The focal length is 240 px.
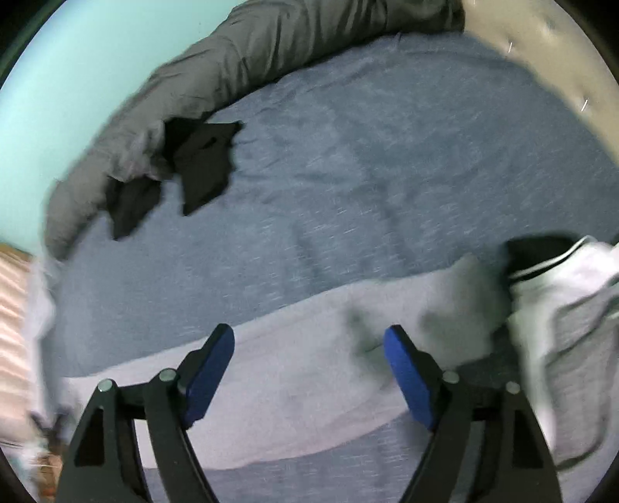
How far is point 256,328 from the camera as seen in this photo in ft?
0.782

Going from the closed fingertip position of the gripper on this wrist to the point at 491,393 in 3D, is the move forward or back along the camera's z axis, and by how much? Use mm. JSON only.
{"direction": "back", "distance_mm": 74}

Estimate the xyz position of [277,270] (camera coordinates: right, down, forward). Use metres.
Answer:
(-0.035, 0.007, 0.267)

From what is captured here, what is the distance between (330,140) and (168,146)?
380mm

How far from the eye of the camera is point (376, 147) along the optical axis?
0.874 ft

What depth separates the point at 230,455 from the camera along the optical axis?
0.644 ft

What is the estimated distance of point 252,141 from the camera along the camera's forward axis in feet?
1.200

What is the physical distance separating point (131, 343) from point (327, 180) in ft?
1.420

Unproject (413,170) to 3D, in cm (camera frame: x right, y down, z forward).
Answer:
(11.9, -10.8, 23.8)

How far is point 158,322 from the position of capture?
316 mm

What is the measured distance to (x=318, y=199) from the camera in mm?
275

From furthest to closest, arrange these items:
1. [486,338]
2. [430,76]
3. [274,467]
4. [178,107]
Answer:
[178,107] → [430,76] → [274,467] → [486,338]

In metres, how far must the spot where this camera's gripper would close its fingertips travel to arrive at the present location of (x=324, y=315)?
0.086

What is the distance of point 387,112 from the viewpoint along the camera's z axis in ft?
0.907

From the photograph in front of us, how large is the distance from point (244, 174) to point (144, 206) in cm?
27.7

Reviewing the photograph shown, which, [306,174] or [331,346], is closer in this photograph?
[331,346]

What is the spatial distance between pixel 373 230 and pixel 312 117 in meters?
0.230

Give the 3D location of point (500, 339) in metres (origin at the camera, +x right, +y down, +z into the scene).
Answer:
(0.170, 0.066, 0.151)

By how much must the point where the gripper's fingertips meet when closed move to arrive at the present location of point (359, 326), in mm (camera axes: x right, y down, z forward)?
(43, 17, 67)

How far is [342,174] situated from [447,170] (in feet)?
0.419

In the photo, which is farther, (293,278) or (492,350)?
(293,278)

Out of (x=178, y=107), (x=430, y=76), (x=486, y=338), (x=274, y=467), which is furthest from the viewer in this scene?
(x=178, y=107)

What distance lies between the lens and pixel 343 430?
175mm

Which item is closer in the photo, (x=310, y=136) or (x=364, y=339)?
(x=364, y=339)

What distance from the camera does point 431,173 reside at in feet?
0.746

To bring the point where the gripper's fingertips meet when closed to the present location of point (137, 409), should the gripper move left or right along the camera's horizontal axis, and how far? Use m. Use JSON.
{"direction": "left", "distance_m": 0.058}

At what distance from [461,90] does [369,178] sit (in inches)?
9.09
